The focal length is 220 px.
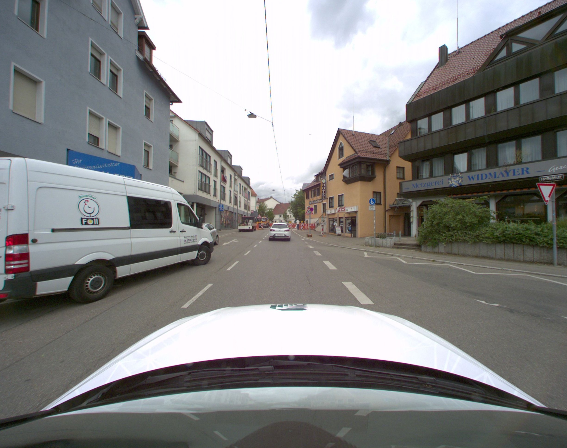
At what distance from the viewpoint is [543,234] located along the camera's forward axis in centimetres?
810

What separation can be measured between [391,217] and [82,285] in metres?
23.7

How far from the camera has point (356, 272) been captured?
21.9ft

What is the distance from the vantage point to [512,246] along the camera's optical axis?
28.8ft

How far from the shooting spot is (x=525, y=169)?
1065 cm

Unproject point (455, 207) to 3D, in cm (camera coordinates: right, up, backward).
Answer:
(800, 75, -1032)

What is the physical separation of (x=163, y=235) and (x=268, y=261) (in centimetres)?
377

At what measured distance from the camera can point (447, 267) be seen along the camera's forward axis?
794 cm

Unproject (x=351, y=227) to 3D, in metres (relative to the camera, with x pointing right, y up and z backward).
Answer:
(7.30, -0.41, -23.85)

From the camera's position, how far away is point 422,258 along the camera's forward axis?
959 cm

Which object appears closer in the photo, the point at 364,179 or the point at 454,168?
the point at 454,168

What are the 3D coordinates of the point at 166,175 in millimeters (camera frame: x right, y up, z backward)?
(-8485, 3477, -16311)

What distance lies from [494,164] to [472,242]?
5.66 metres

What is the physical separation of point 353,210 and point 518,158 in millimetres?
12470

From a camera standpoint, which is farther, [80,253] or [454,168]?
[454,168]

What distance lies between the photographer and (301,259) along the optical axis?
9029mm

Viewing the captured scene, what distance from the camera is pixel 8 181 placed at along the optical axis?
3.50 metres

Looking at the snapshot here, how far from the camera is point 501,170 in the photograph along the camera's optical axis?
11292 millimetres

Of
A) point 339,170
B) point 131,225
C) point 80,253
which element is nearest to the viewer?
point 80,253

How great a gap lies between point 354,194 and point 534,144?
12559mm

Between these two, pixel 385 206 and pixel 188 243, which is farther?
pixel 385 206

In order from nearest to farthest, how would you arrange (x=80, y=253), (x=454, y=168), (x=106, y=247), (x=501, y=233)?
(x=80, y=253), (x=106, y=247), (x=501, y=233), (x=454, y=168)

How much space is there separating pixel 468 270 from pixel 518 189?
25.4 ft
